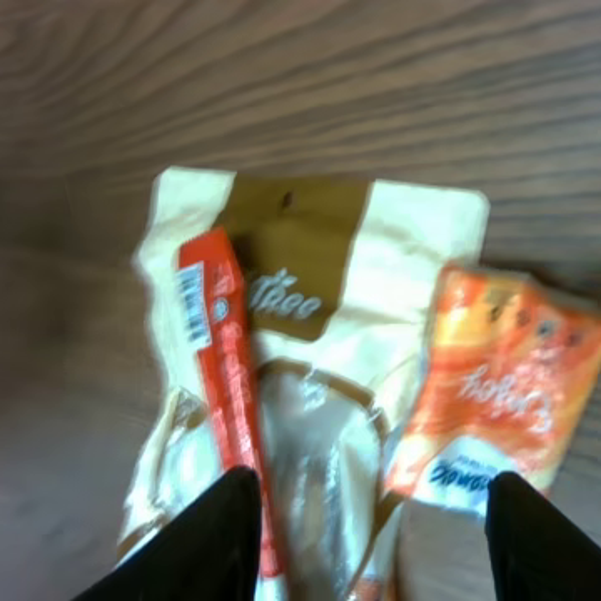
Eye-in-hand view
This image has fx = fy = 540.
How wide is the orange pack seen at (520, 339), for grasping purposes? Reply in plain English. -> I'd put it at 45 mm.
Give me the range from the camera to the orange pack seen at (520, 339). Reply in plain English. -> I'd estimate 154 mm.
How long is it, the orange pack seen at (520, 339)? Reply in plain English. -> I'd put the orange pack seen at (520, 339) at 73 mm.
